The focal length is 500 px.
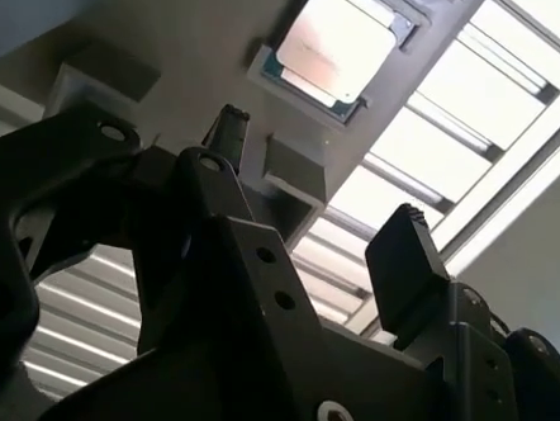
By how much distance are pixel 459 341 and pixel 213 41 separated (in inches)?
7.19

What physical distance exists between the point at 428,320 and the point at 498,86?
173 mm

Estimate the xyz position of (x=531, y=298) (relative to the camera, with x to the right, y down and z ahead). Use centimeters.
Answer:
(70.4, 24.6, 137.2)

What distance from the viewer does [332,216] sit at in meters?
0.289

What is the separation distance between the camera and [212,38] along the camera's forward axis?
229 mm

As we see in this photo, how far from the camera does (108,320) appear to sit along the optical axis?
338 mm

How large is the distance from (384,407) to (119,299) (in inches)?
10.98

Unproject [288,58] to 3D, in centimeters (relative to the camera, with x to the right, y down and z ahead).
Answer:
(0.4, -6.7, 21.9)

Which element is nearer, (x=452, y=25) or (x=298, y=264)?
(x=452, y=25)

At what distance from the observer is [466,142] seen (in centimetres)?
26.3

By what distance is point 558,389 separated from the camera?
96 millimetres

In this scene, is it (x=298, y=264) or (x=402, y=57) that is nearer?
(x=402, y=57)

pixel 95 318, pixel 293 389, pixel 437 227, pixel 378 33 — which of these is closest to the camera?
pixel 293 389

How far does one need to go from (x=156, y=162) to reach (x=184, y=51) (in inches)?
5.49

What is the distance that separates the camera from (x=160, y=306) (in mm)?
96

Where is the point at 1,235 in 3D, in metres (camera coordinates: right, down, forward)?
(-0.038, 0.003, 0.071)

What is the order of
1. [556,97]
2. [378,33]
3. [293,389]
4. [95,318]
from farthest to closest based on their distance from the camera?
1. [95,318]
2. [556,97]
3. [378,33]
4. [293,389]

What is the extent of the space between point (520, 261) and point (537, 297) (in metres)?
0.153

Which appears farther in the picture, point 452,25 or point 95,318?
point 95,318

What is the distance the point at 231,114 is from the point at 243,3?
0.101 m

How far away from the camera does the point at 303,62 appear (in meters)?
0.219

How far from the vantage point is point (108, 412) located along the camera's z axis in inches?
2.44

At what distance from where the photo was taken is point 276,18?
223 mm
